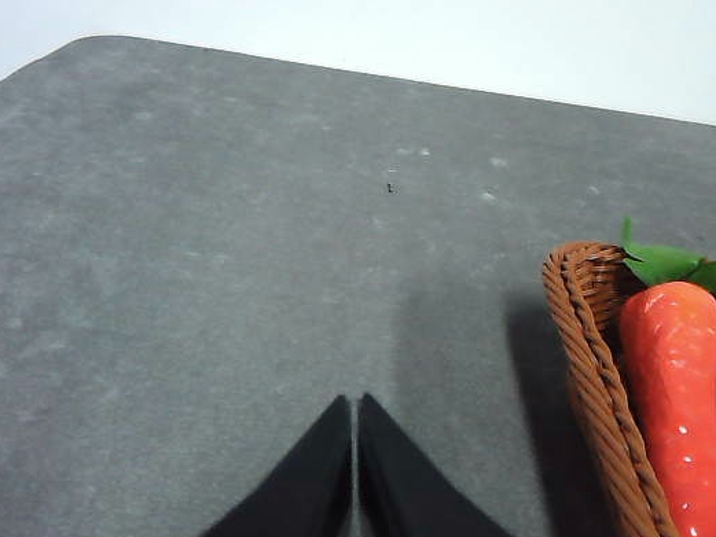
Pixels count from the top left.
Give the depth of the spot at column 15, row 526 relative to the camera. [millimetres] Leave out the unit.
222
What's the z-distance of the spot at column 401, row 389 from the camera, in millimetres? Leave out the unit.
306
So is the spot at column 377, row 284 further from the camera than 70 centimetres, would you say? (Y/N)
N
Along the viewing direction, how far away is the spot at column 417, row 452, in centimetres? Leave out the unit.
10.0
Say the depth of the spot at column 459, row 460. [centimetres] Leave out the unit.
27.3
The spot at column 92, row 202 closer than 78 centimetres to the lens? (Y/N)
Y
